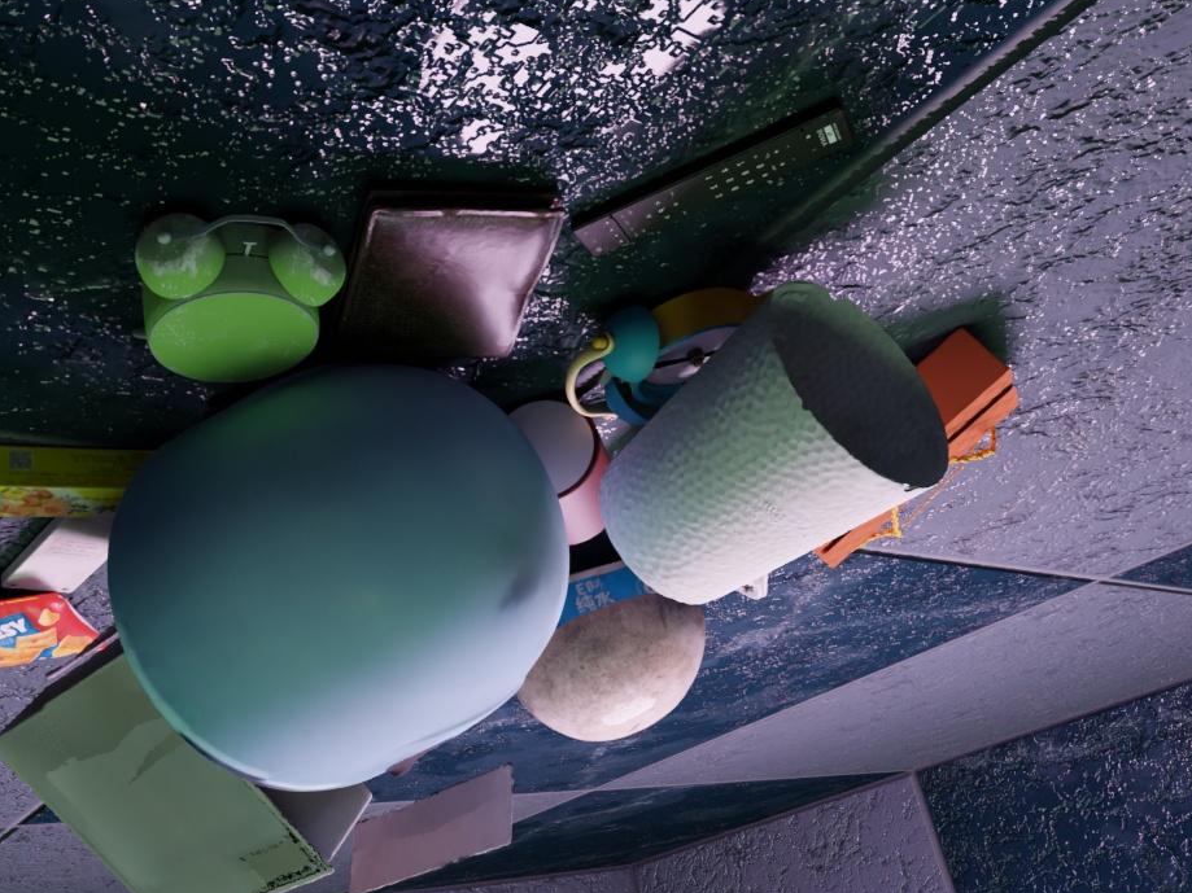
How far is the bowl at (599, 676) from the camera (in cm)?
102.5
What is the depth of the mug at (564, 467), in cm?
78.3
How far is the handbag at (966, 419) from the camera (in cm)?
82.9
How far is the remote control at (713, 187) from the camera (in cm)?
58.3
